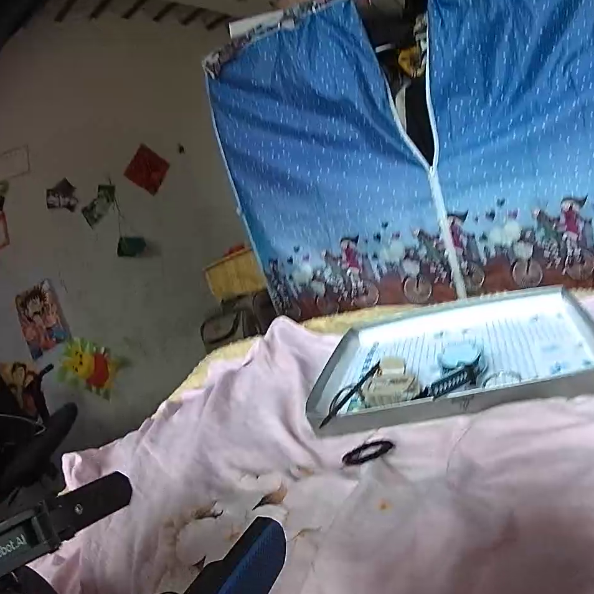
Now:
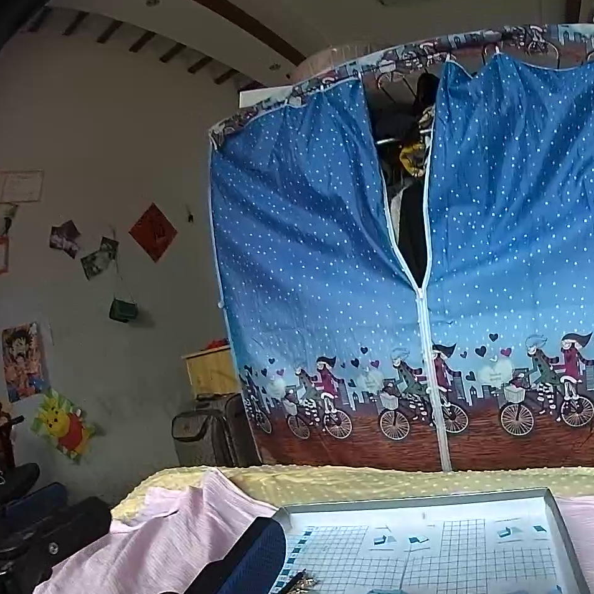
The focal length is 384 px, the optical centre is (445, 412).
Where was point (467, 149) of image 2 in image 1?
[462, 49]
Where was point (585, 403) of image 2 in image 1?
[586, 256]
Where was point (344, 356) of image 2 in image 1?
[366, 233]
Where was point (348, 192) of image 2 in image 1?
[355, 94]
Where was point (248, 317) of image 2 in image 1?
[269, 215]
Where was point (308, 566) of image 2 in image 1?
[386, 356]
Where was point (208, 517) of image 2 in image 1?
[286, 350]
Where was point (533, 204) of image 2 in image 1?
[526, 92]
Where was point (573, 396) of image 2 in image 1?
[575, 250]
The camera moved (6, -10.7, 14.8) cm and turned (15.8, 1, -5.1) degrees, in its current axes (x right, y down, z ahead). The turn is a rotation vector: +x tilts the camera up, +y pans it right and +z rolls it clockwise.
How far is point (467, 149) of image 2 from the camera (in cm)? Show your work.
Same point in image 1: (462, 49)
Lens distortion: too large to triangulate
Depth ≈ 85.1 cm
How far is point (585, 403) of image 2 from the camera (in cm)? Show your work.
Same point in image 1: (586, 256)
Lens distortion: too large to triangulate
Depth ≈ 99.7 cm
